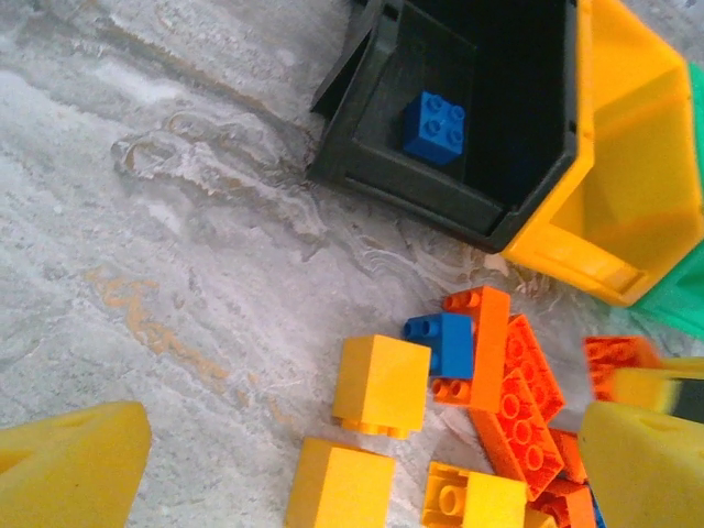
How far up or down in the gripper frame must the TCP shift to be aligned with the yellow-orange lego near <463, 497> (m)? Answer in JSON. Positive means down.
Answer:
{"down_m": 0.119}
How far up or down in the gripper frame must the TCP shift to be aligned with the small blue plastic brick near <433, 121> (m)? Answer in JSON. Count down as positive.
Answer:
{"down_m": -0.039}
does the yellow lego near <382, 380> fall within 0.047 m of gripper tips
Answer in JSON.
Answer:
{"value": false}
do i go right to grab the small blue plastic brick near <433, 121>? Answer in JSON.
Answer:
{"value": true}
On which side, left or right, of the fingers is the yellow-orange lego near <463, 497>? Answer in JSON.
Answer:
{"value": "right"}
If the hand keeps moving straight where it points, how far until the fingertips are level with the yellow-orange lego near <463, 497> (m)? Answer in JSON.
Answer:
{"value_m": 0.070}
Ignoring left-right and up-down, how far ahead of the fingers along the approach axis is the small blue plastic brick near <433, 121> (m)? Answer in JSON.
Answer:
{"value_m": 0.194}
